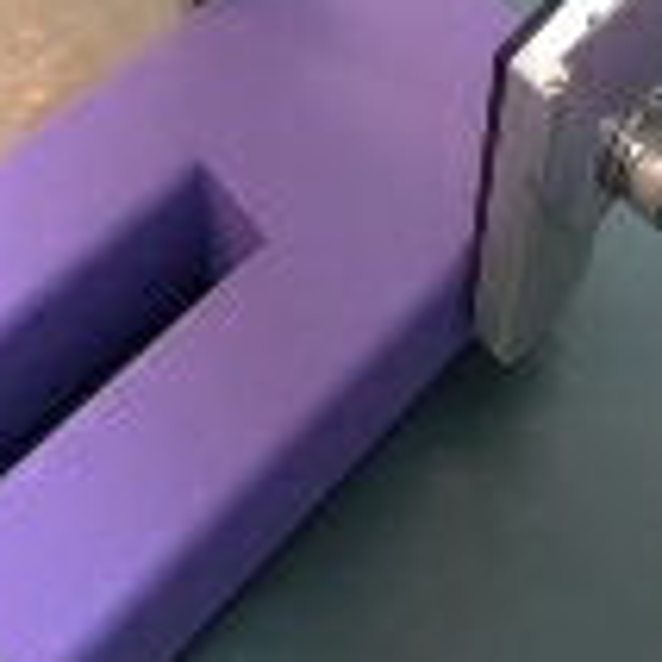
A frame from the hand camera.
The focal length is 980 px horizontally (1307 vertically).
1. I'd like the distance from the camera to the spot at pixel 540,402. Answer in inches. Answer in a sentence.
In camera coordinates, the spot at pixel 540,402 has a depth of 5.6 inches.
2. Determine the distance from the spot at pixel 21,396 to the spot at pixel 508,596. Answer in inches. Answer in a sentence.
The Euclidean distance from the spot at pixel 21,396 to the spot at pixel 508,596 measures 2.8 inches.
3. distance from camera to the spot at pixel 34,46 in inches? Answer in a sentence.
The distance from the camera to the spot at pixel 34,46 is 6.6 inches.
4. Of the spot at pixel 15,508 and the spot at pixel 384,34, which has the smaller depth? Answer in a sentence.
Depth-wise, of the spot at pixel 15,508 and the spot at pixel 384,34, the nearer is the spot at pixel 15,508.
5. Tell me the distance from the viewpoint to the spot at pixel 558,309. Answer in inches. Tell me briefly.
The depth of the spot at pixel 558,309 is 5.9 inches.
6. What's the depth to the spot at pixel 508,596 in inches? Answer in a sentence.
The spot at pixel 508,596 lies at roughly 5.1 inches from the camera.
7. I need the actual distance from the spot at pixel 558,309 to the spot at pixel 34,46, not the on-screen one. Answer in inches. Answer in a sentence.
distance from the spot at pixel 558,309 to the spot at pixel 34,46 is roughly 3.7 inches
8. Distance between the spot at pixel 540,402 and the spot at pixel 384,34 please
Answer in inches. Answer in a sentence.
The distance from the spot at pixel 540,402 to the spot at pixel 384,34 is 1.9 inches.
